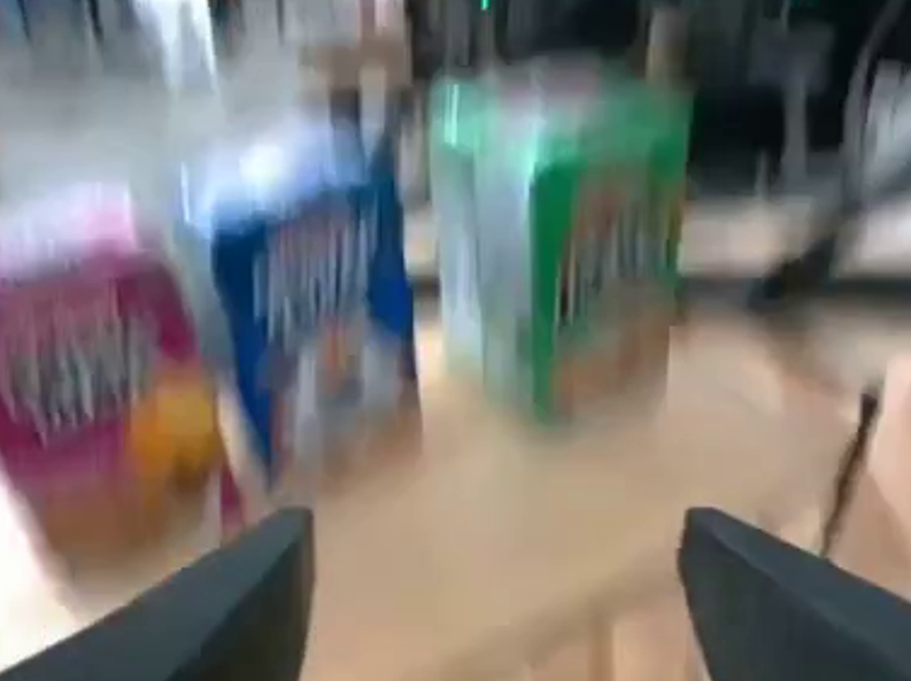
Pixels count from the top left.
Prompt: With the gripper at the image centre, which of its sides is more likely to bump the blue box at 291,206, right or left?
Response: left

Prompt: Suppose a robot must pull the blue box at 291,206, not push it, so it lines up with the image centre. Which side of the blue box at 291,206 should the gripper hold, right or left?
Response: right

